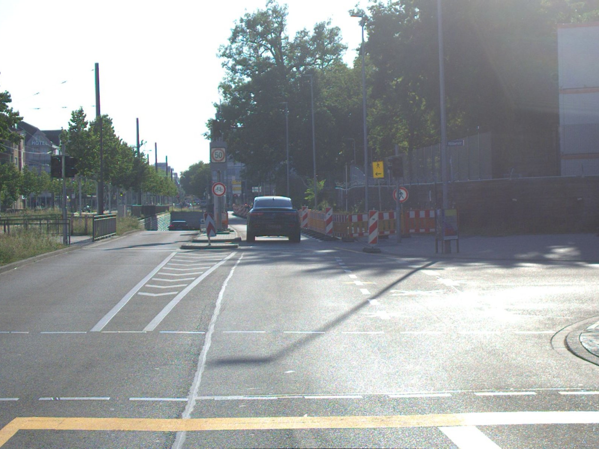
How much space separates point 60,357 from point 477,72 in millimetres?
57959

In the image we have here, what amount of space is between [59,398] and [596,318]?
920 centimetres

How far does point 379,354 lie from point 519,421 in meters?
4.17

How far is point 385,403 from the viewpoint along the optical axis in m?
9.99

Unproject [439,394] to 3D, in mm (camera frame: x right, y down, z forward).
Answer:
(1159, 1396, 10583)

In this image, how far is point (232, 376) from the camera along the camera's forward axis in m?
11.4

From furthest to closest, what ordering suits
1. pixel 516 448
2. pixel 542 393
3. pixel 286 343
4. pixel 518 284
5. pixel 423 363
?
pixel 518 284 > pixel 286 343 > pixel 423 363 > pixel 542 393 > pixel 516 448

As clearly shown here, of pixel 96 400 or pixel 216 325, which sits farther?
pixel 216 325

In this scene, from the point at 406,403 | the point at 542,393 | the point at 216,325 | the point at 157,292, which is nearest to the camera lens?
the point at 406,403

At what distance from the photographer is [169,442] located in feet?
27.7

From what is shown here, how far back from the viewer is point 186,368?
12.0 m

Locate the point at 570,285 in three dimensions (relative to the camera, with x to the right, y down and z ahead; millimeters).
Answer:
(4819, 1072, 22759)

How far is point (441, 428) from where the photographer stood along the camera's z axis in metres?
8.94

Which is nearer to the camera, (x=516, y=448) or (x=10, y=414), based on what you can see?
(x=516, y=448)

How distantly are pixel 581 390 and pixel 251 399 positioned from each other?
280cm

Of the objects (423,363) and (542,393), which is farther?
(423,363)

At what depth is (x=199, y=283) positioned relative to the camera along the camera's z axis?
23295 mm

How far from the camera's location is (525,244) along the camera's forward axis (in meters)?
39.3

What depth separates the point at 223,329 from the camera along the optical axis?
15401mm

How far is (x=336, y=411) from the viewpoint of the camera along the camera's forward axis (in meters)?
9.63

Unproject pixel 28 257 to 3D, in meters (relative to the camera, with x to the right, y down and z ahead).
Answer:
(-6.65, 0.80, 31.61)

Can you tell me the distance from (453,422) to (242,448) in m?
1.96

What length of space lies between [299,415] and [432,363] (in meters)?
3.43
